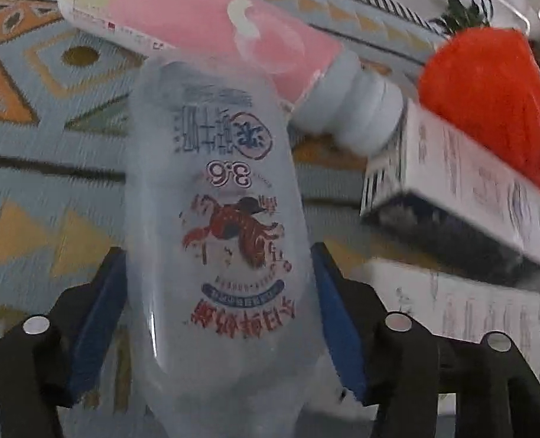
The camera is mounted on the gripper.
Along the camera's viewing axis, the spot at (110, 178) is 13.3 cm out.
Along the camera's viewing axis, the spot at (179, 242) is 9.6 cm out.
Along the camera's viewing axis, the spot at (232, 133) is 10.8 cm out.
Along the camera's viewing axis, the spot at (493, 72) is 13.5 cm out.
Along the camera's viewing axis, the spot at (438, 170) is 15.0 cm out.
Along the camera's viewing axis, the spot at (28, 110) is 12.8 cm out.
